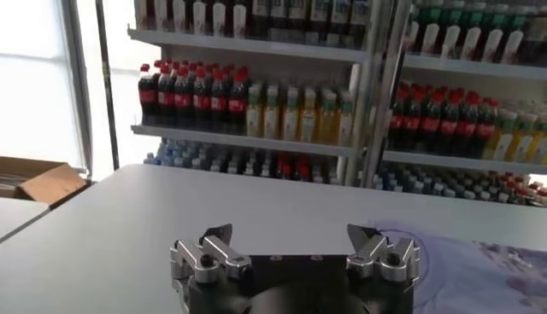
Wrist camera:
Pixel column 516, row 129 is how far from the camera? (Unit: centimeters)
107.6 centimeters

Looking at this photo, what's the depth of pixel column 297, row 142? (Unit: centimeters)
110.9 centimeters

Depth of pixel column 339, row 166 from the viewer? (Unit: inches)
54.4 inches

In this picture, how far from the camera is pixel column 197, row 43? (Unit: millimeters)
1039 millimeters

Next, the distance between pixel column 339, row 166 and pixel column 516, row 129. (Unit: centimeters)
70.7 centimeters

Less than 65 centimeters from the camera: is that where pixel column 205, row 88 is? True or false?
false

